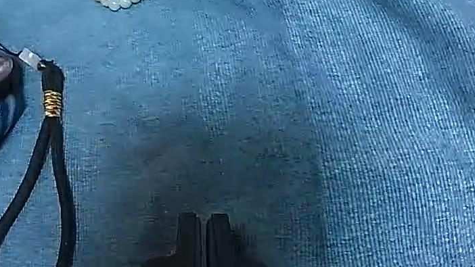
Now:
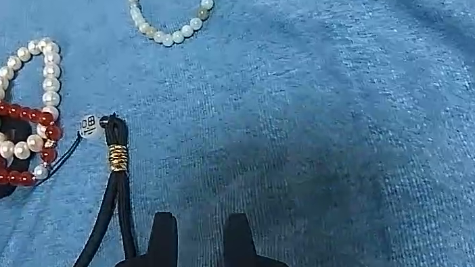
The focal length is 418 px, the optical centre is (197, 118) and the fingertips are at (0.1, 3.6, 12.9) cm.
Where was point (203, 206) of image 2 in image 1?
[133, 176]
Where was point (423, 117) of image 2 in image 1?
[371, 103]
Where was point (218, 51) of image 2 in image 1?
[164, 18]
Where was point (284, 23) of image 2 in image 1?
out of view
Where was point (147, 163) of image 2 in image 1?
[80, 129]
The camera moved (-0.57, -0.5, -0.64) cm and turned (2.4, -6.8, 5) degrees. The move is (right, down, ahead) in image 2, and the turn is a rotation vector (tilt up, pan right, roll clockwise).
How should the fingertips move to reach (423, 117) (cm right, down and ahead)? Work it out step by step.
Match in image 1: (371, 103)
Lens distortion: too large to triangulate
Depth by eye ≈ 12.5 cm
Right of the camera ≈ 7.6 cm
Down from the camera ≈ 0.0 cm
Offset = (right, down, depth) − fingertips = (7.6, 0.0, 12.5) − (0.1, 3.6, 12.9) = (7.5, -3.6, -0.4) cm
Would the fingertips close on that exact spot? no
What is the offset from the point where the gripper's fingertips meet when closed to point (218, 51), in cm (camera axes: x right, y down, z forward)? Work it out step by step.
Match in image 1: (164, 18)
Lens distortion: too large to triangulate
Depth by eye ≈ 18.3 cm
Right of the camera = (x − centre x) × depth ÷ focal length = (218 − 197) × 18.3 ÷ 418 = 0.9 cm
Down from the camera = (y − centre y) × depth ÷ focal length = (51 − 118) × 18.3 ÷ 418 = -2.9 cm
Offset = (right, down, depth) − fingertips = (0.9, -2.9, 18.3) − (0.1, 3.6, 12.9) = (0.8, -6.5, 5.4) cm
Would the fingertips close on that exact spot? no
